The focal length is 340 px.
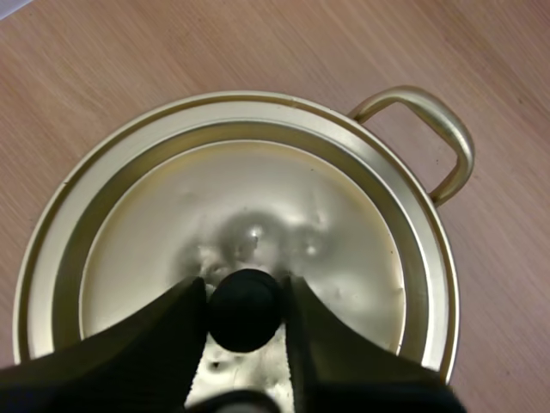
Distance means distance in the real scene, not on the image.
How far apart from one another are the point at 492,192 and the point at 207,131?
0.193 metres

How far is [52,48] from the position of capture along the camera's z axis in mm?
211

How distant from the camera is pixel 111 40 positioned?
0.215m

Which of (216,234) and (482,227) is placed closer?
(216,234)

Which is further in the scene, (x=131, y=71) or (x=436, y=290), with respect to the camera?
(x=131, y=71)

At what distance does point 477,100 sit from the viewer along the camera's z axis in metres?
0.229

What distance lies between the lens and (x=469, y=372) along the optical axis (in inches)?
8.17

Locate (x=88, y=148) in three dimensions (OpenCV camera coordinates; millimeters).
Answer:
(-120, -36, 206)

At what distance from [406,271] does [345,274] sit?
26 millimetres

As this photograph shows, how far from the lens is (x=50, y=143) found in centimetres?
20.5

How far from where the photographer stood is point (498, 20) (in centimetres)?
23.8

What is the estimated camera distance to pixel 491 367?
209 mm

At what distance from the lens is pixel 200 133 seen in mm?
140

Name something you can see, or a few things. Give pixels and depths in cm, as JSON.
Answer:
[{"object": "lid", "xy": [284, 198], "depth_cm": 14.3}, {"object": "black knob", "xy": [245, 312], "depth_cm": 11.2}]

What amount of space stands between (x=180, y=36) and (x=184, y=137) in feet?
0.387

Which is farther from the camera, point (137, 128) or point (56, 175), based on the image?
point (56, 175)

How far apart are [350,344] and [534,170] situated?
0.229 metres

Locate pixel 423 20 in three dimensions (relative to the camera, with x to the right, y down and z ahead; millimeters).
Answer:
(100, -131, 233)
